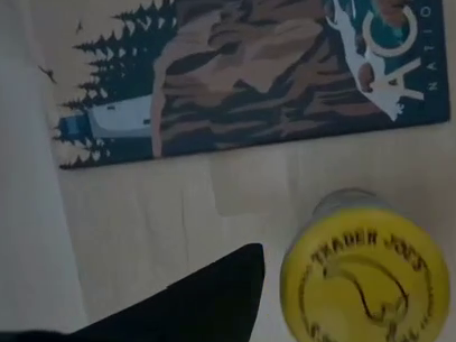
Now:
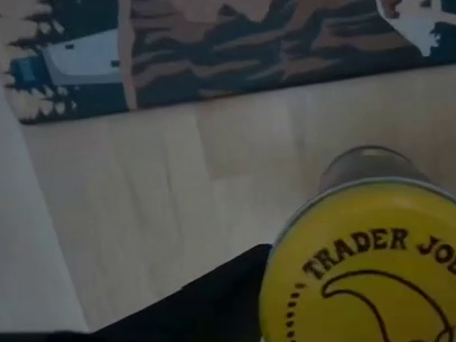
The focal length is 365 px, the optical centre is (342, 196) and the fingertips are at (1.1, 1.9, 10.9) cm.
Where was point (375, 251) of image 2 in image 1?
[357, 245]
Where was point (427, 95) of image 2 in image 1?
[395, 150]
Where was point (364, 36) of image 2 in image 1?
[346, 105]
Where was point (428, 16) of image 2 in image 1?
[394, 91]
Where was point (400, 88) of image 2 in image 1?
[374, 144]
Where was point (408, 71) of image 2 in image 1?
[380, 131]
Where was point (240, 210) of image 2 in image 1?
[243, 238]
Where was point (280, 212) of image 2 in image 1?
[277, 241]
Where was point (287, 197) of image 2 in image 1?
[283, 228]
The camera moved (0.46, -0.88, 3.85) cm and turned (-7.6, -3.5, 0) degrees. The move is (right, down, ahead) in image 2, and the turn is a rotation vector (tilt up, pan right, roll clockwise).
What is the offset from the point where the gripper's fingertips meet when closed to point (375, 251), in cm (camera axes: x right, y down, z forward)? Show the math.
Same point in image 1: (357, 245)
Lens distortion: small
Without the rotation = (357, 245) rotated by (7.6, 3.5, 0) degrees = (379, 196)
Parallax in y = 196 - 251 = -55 px
Pixels from centre = 196 - 196 = 0 px
Depth = (focal length × move down - pixels from centre × move ahead) / parallax = (365 × (-0.88) - 0 × 3.85) / (-55) = (-321.2 - 0) / (-55) = -321.2 / (-55) = 5.8 cm
Right of the camera = (x - centre x) × depth / focal length = (375 - 342) × 5.8 / 365 = 0.5 cm
Down from the camera = (y - centre y) × depth / focal length = (251 - 196) × 5.8 / 365 = 0.9 cm
Offset = (right, down, depth) - fingertips = (0.5, 0.9, 5.8) - (1.1, 1.9, 10.9) = (-0.6, -1.0, -5.1) cm
Between the fingers? no
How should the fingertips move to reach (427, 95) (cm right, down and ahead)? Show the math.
Same point in image 1: (395, 150)
Lens distortion: small
Without the rotation = (395, 150) rotated by (7.6, 3.5, 0) degrees = (420, 99)
Parallax in x = 420 - 427 = -7 px, too small to triangulate
Estimated depth ≈ 15.8 cm
Right of the camera = (x - centre x) × depth / focal length = (427 - 342) × 15.8 / 365 = 3.7 cm
Down from the camera = (y - centre y) × depth / focal length = (95 - 196) × 15.8 / 365 = -4.4 cm
Offset = (right, down, depth) - fingertips = (3.7, -4.4, 15.8) - (1.1, 1.9, 10.9) = (2.6, -6.3, 4.9) cm
Between the fingers? no
